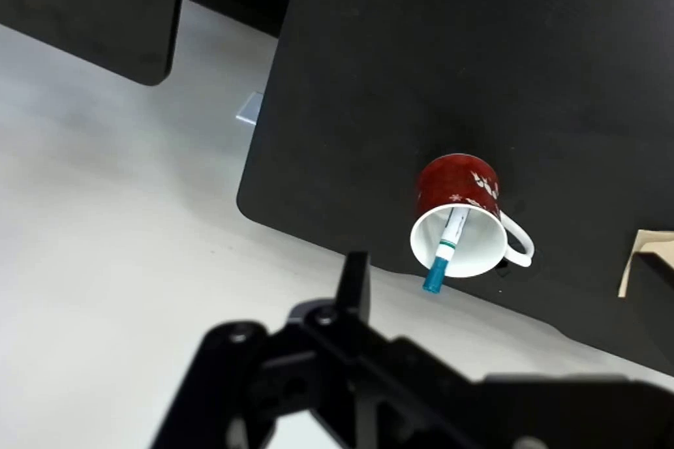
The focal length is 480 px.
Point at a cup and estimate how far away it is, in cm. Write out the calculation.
Pixel: (457, 180)
Opposite edges: (456, 154), (477, 274)
Size in the image = √((477 − 456)² + (274 − 154)²) = 122 px
Real size ≈ 12.5 cm
Distance from the camera = focal length × real size / size in the image = 480 × 12.5 / 122 = 49.2 cm
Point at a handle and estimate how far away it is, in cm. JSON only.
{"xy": [515, 257], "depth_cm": 50.4}
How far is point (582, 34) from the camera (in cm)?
43.0
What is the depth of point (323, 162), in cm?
52.3
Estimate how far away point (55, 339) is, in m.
0.529
